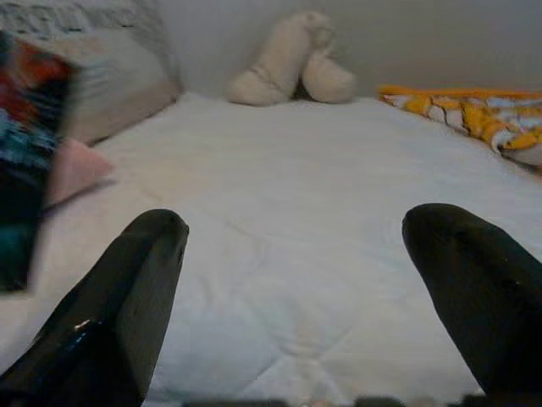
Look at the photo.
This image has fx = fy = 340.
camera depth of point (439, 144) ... 83 cm
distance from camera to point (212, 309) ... 36 cm
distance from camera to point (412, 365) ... 32 cm
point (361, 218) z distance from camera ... 52 cm
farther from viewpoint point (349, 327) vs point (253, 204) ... Point (253, 204)
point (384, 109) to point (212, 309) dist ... 100 cm
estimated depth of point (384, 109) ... 116 cm
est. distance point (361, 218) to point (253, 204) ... 17 cm
